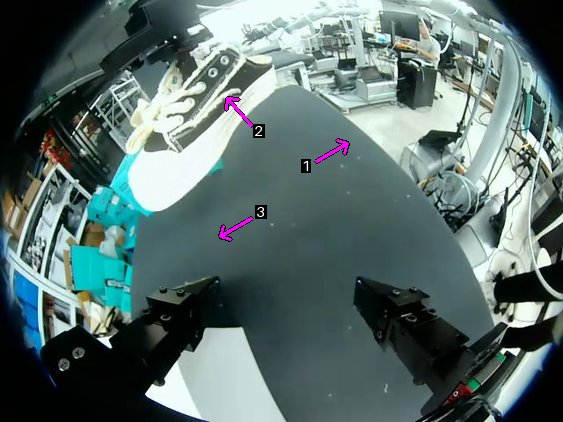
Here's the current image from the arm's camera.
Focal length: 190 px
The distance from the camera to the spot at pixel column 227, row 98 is 14 centimetres.
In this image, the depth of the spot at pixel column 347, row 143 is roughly 37 centimetres.
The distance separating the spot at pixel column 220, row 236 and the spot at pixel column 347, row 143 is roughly 32 centimetres.
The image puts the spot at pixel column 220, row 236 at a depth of 33 centimetres.
